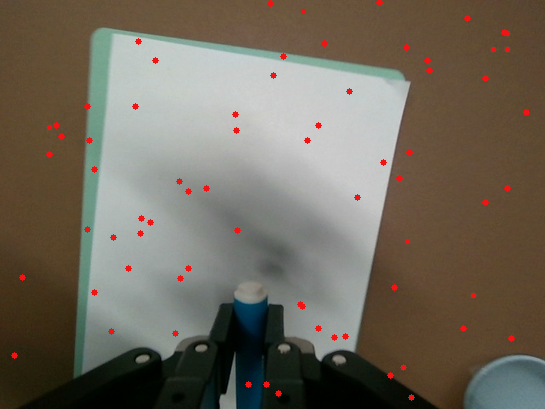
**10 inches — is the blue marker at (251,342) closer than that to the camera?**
yes

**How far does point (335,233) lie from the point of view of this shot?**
9.7 inches

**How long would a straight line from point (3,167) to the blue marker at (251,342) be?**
9.0 inches

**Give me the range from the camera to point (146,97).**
9.2 inches

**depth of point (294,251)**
9.7 inches

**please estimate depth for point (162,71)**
9.1 inches

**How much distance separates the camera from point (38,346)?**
10.3 inches

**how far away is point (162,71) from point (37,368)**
10.0 inches

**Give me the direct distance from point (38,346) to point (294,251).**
8.6 inches

